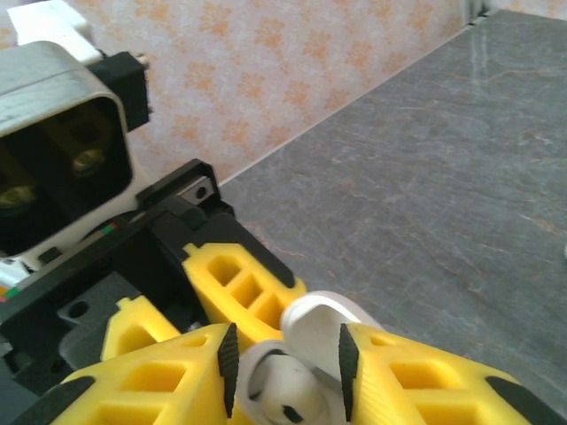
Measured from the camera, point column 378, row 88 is 63.2 cm away.
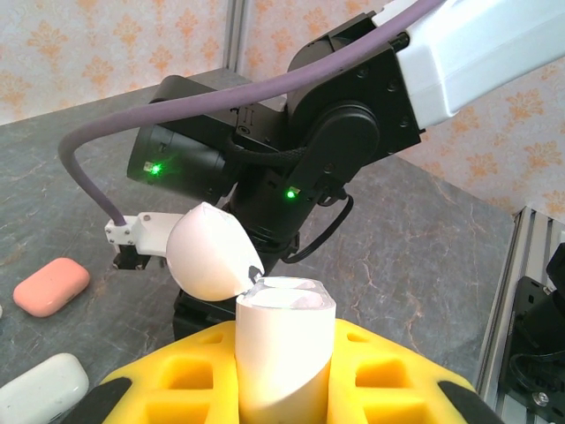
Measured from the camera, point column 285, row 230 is 24.2 cm away.
